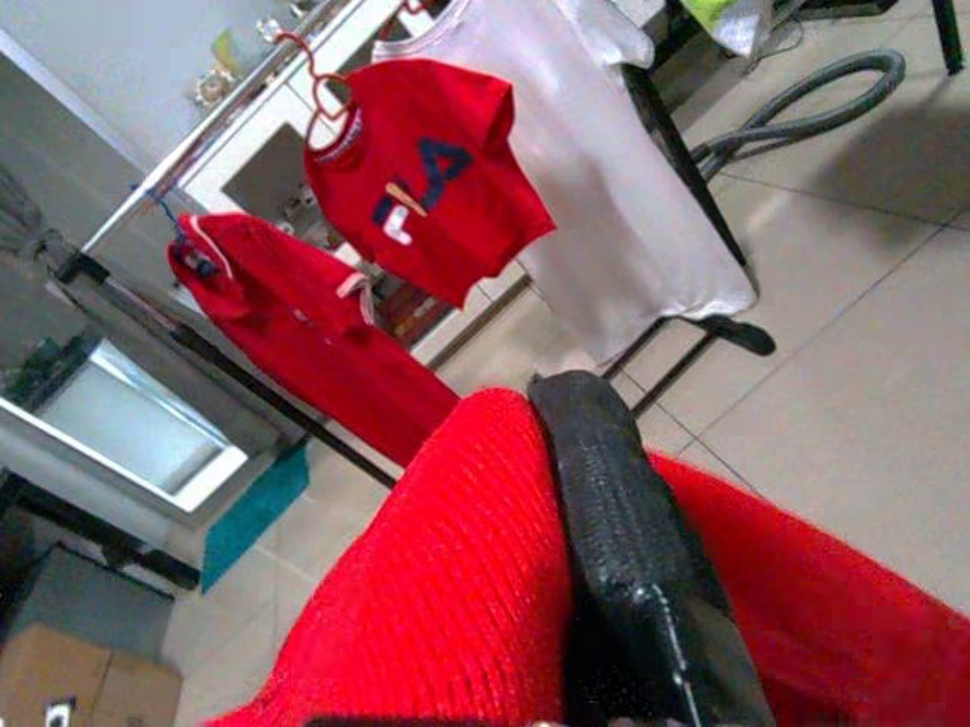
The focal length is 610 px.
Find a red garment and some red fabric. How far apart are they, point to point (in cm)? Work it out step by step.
Red garment: at (422, 185), depth ~ 89.1 cm
Red fabric: at (429, 561), depth ~ 5.8 cm
Difference in the image plane ~ 28.5 cm
Depth difference = 89.1 - 5.8 = 83.3 cm
Total distance = sqrt(difference in the image plane**2 + depth difference**2) = sqrt(28.5**2 + 83.3**2) = 88.0 cm
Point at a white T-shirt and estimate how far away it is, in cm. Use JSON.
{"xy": [634, 256], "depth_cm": 105.2}
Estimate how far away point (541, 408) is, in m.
0.080
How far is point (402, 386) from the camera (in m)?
0.930
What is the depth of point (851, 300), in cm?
95.3
